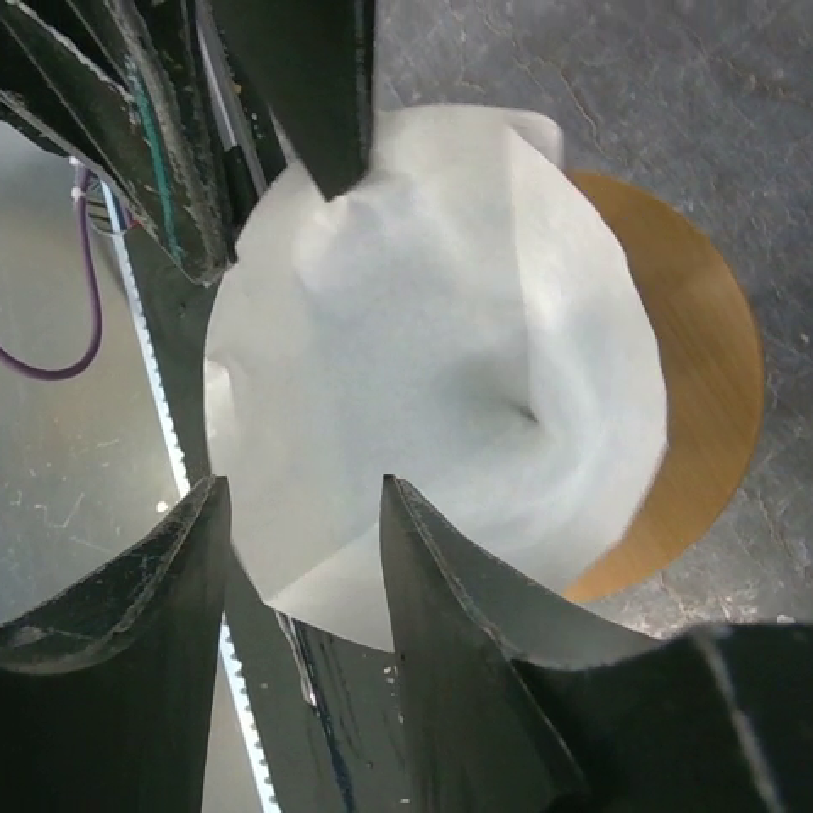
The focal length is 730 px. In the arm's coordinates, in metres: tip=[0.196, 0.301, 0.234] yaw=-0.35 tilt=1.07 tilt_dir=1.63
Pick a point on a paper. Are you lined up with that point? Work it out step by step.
Paper: at (434, 356)
Where the gripper would land, going straight down: (599, 465)
Gap right in the image ≈ 0.012 m, after correcting for the viewing angle (in raw pixels, the point is left of the landing spot)
Gap up in the image ≈ 0.031 m
Image right, in the arm's axes = (cos(yaw), sin(yaw)) = (cos(-0.35), sin(-0.35)) = (0.939, -0.343)
Image up, in the arm's axes = (-sin(yaw), cos(yaw)) = (0.343, 0.939)
Move = gap right * image right + gap up * image up = 0.012 * (0.939, -0.343) + 0.031 * (0.343, 0.939) = (0.022, 0.025) m
Goal = tip + move = (0.196, 0.301) + (0.022, 0.025) = (0.218, 0.326) m
Distance to move = sqrt(0.022^2 + 0.025^2) = 0.033 m
Lined up (within 0.02 m)? 0.033 >= 0.02, so no
